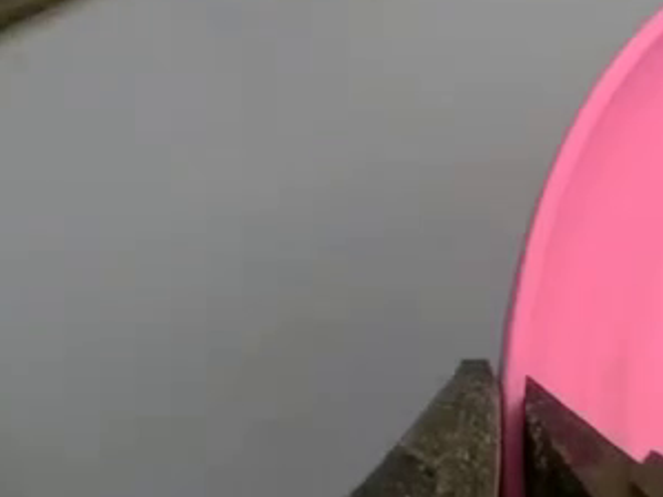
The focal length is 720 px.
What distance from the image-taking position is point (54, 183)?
9.59 inches

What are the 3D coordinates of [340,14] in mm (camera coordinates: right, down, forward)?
(4, -95, 295)

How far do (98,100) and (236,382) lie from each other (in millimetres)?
107

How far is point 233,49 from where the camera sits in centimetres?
27.6

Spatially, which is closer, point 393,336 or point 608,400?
point 608,400

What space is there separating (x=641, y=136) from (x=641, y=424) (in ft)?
0.172

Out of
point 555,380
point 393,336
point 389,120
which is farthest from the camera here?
point 389,120

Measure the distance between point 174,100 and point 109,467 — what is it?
4.93 inches

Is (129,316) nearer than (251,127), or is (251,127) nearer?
(129,316)

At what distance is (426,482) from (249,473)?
0.560ft

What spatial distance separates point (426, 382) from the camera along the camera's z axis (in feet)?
0.820

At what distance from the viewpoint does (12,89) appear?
251 mm

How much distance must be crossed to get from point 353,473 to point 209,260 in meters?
0.085

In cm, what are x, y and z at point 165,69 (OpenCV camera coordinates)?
(-5.8, -6.4, 26.7)

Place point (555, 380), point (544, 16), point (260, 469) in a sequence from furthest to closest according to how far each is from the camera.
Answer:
1. point (544, 16)
2. point (260, 469)
3. point (555, 380)

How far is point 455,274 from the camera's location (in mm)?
267

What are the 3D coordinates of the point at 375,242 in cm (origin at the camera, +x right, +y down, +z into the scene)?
(1.7, -0.2, 26.3)

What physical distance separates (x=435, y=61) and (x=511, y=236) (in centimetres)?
8.1

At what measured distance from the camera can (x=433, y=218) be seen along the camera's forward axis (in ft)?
0.896

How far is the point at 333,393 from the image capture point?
0.241 m

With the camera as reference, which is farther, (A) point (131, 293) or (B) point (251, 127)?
(B) point (251, 127)

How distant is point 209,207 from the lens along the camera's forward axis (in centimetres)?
25.3

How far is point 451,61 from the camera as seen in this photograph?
30.2 cm
